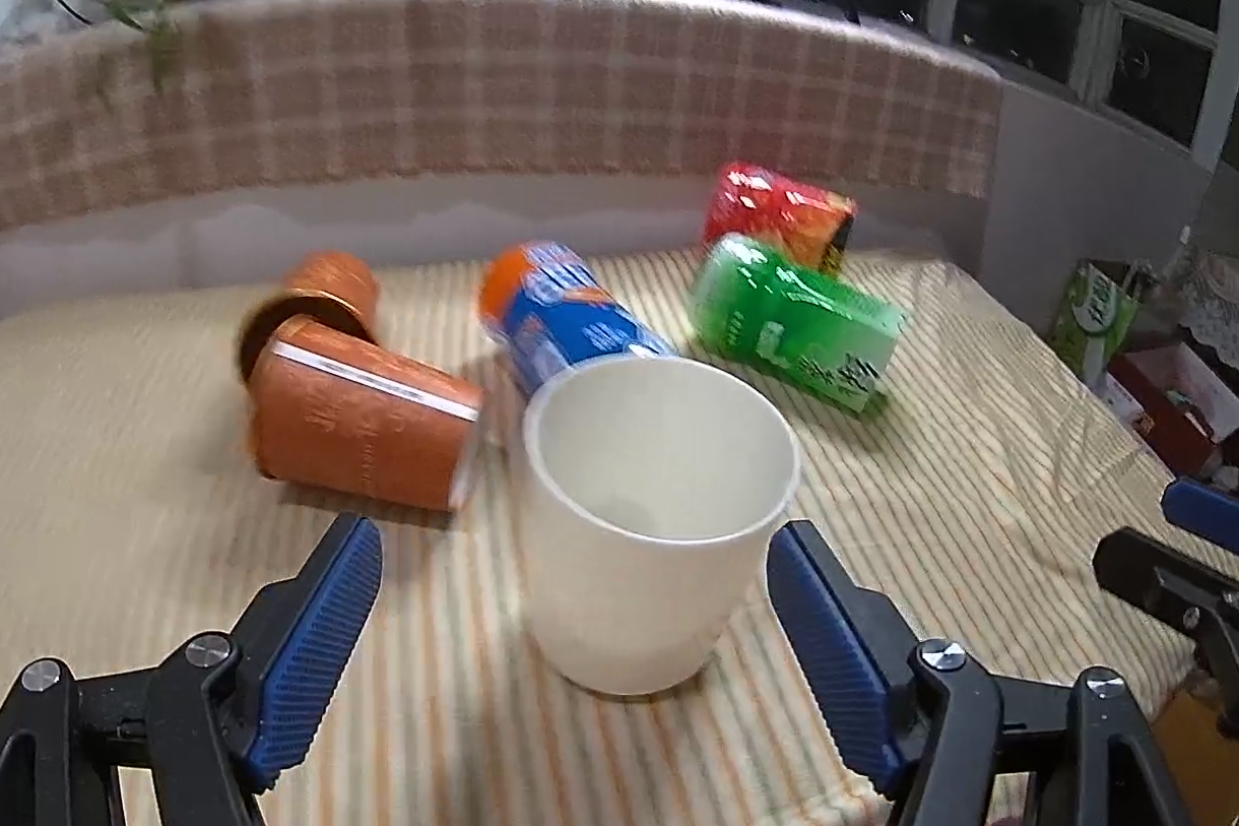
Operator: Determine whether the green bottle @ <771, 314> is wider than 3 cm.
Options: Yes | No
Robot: Yes
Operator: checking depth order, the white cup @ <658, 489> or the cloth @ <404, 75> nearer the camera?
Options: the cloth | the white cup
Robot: the white cup
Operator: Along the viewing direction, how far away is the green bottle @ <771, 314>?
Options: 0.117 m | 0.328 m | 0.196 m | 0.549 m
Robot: 0.328 m
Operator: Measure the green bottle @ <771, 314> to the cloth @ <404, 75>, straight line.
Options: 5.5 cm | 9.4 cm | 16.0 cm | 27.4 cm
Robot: 27.4 cm
